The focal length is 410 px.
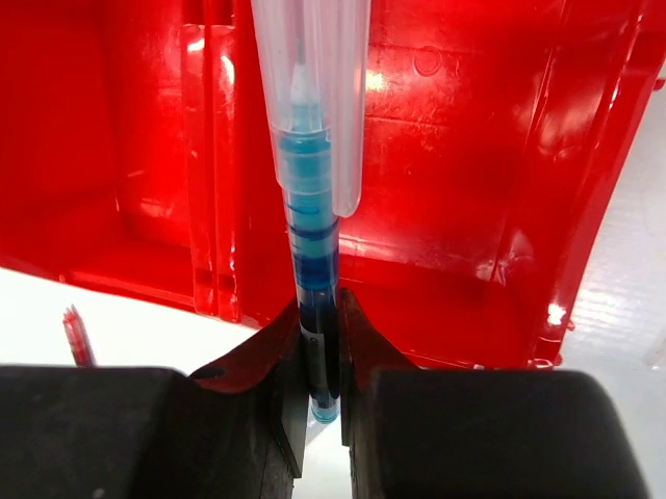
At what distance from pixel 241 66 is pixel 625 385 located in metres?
0.24

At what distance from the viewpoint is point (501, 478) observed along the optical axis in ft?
0.09

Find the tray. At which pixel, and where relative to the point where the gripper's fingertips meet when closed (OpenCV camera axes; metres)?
[468,208], offset (0.067, -0.037, 0.047)

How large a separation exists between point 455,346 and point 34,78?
22.3cm

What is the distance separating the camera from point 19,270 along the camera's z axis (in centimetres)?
19.8

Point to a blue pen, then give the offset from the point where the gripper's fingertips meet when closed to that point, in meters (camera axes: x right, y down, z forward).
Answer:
(314,261), offset (0.000, -0.016, -0.062)

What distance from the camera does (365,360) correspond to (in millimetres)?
82

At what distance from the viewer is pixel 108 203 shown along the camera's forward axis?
0.764ft

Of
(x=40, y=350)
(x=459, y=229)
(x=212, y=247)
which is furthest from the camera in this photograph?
(x=40, y=350)

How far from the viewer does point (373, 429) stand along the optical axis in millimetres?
32

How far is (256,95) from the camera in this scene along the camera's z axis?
0.13 m

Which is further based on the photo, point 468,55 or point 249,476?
point 468,55

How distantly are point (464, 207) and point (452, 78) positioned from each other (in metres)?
0.06

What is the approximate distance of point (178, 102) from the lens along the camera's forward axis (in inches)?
8.24

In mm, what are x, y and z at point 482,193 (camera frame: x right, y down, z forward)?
(66, -25, 192)

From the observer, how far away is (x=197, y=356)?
27.7cm

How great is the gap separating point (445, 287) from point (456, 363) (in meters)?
0.04

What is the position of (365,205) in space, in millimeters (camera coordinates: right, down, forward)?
(12, -21, 206)

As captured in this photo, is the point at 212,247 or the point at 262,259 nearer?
the point at 212,247
